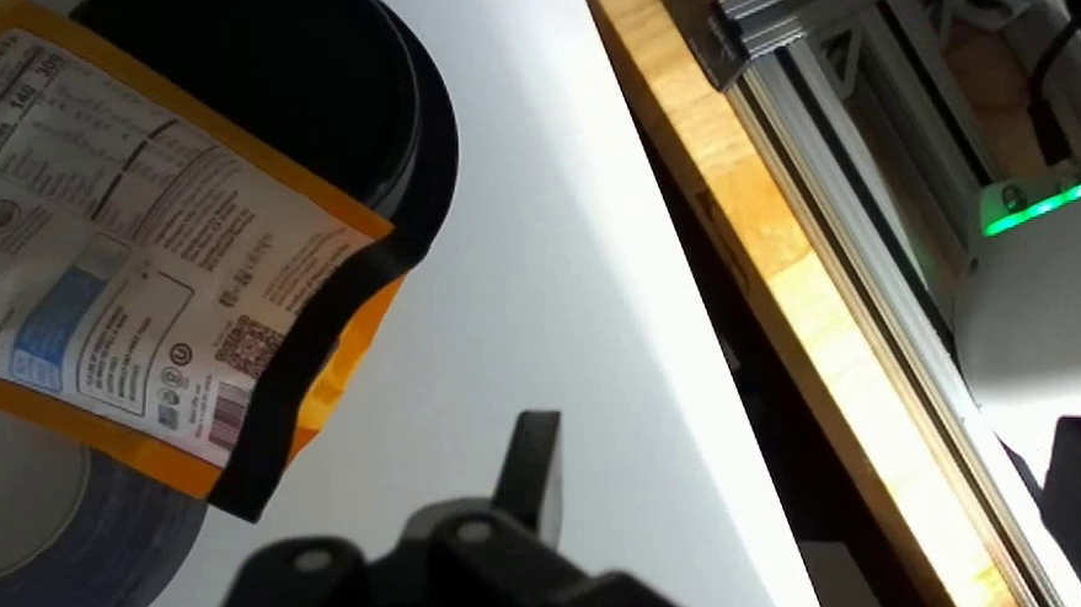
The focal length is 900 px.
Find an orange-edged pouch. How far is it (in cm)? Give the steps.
Position in the image: (112, 273)
Endpoints: (8, 412), (192, 98)
Apparent size = √((192 − 8)² + (412 − 98)²) = 364 px
Real size ≈ 13.1 cm
Distance from the camera = focal length × real size / apparent size = 900 × 13.1 / 364 = 32.4 cm
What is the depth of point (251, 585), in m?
0.10
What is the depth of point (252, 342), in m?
0.30
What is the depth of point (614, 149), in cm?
47.5
